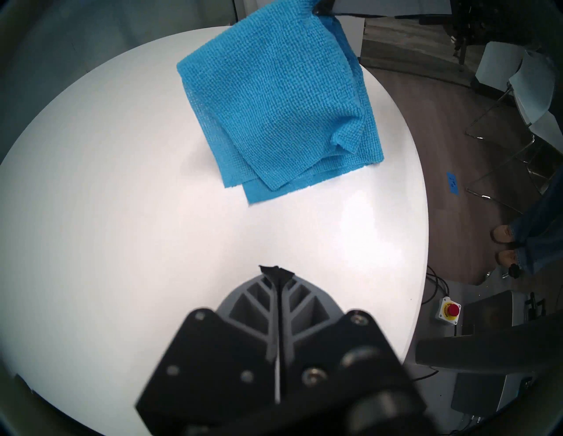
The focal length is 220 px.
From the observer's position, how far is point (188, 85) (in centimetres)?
14.5

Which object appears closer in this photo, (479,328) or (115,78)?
(115,78)

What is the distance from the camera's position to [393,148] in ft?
0.645

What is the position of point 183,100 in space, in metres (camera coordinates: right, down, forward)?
(-0.133, -0.161, 0.276)

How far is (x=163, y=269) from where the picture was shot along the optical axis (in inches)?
6.20

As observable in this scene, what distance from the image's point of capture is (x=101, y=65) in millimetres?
467

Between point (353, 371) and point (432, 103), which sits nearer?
point (353, 371)

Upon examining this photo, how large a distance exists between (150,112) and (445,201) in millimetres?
1242

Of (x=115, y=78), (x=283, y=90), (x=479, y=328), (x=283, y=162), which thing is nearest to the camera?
(x=283, y=90)

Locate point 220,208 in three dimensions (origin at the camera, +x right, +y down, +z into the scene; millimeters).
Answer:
(-51, -7, 181)

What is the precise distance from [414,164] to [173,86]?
0.350 metres

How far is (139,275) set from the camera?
0.514 ft

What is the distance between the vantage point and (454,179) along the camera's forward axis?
1053mm

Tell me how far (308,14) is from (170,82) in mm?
292

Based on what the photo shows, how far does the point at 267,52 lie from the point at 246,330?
0.518ft

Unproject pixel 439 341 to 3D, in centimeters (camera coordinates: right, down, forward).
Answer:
(45.6, 35.6, 52.3)

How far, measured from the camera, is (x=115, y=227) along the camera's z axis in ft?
0.596

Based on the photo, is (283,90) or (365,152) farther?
(365,152)

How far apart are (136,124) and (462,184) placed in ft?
4.646

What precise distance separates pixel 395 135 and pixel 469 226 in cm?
106.9

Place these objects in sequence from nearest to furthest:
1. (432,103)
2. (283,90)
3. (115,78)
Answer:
(283,90) → (115,78) → (432,103)

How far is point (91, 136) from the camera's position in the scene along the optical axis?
10.50 inches

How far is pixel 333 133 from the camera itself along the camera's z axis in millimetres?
164
